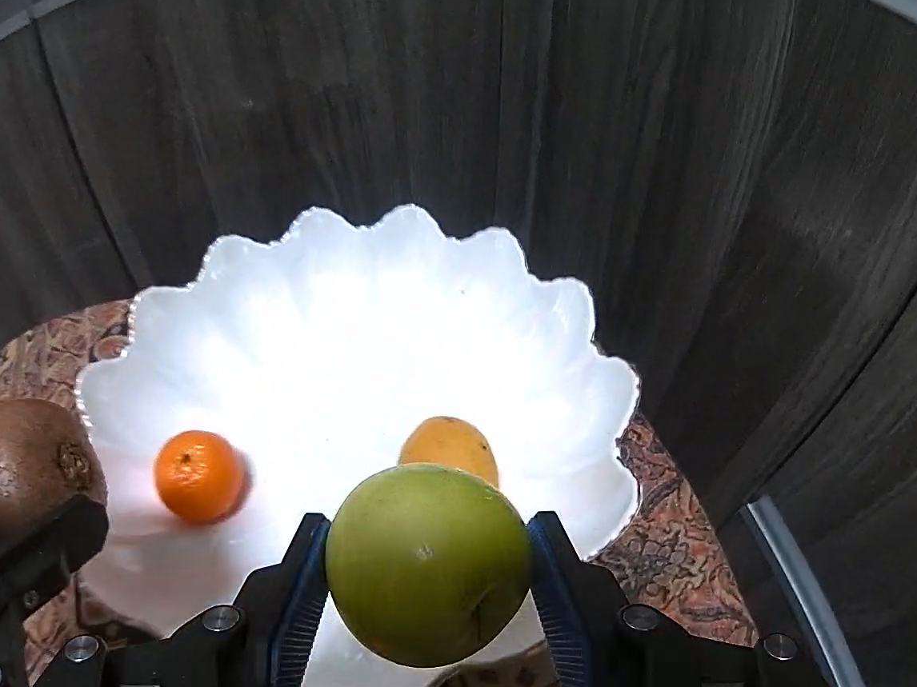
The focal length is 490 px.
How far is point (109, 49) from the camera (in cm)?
26.1
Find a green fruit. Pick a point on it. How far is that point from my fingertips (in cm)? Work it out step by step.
Where the fingertips would meet: pixel (432, 531), depth ≈ 12.9 cm
Green fruit: pixel (428, 560), depth ≈ 9.2 cm
Ahead = object depth − fingertip depth = 9.2 − 12.9 = -3.7 cm
Right of the fingertips ≈ -0.1 cm
Down from the fingertips ≈ -0.5 cm
Straight-line distance = √(ahead² + right² + down²) = √((-3.7)² + (-0.1)² + (-0.5)²) = 3.7 cm
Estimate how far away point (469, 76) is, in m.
0.393
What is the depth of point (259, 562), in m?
0.230
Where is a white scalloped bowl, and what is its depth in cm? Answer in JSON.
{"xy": [312, 346], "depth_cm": 30.6}
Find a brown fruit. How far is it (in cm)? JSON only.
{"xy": [23, 458], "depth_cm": 10.3}
